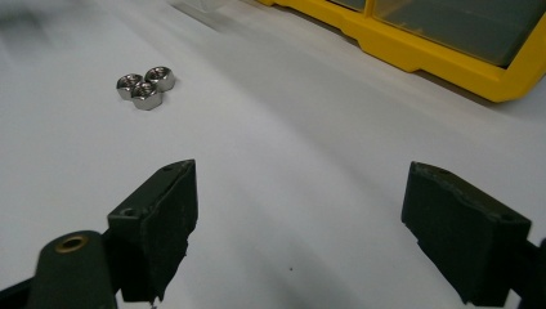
Measure the straight-line distance from the nuts at (144, 84) to the surface at (63, 19). Measure in m. Digits only. 0.242
Guess how far the nuts at (144, 84) is from the lens. Measure in m. Digits only. 0.228
Tell me how far into the scene the surface at (280, 23) sits, measured from the camera. Measure in m. Digits only. 0.305
Could you check which is nearer to the camera, the surface at (63, 19) or the surface at (250, 149)? surface at (250, 149)
Give the depth of the surface at (276, 85) relative to the camera. Measure in m. Digits only. 0.235
How far apart are the surface at (276, 85) and the surface at (250, 149) in real space, point to point, in m? Digits only. 0.072
